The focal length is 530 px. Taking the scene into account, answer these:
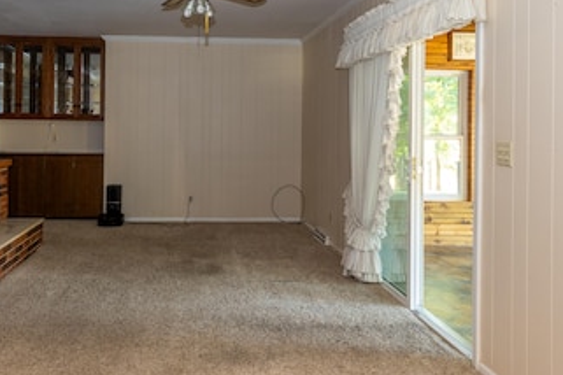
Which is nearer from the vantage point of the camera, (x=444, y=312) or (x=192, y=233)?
(x=444, y=312)

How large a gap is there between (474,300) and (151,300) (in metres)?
2.12

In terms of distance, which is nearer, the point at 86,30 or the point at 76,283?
the point at 76,283

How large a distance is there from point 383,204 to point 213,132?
11.2 feet

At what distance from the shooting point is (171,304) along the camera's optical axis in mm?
3808

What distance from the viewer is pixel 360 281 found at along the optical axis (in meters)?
4.55

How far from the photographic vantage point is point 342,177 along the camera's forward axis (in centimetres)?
533

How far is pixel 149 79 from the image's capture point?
22.0ft

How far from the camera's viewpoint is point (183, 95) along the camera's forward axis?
22.4 feet

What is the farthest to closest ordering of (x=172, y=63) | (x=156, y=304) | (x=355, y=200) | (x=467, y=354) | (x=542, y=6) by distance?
(x=172, y=63), (x=355, y=200), (x=156, y=304), (x=467, y=354), (x=542, y=6)

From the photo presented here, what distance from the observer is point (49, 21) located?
553cm

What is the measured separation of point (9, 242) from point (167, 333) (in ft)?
6.53

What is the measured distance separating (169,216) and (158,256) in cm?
189

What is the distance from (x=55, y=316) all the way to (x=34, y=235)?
1.92 meters

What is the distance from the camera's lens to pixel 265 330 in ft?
11.3

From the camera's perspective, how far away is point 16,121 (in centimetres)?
677

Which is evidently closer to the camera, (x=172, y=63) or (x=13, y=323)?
(x=13, y=323)

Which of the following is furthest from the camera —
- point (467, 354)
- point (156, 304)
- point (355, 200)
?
point (355, 200)

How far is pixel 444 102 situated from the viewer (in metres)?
6.21

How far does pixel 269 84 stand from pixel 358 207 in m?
3.08

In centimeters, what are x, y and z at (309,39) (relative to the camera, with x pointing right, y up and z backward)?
(33, 188, -659)

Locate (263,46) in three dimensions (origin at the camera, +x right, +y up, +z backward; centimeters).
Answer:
(-25, 190, -693)

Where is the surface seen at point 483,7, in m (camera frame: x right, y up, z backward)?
(0.99, 0.91, -2.71)
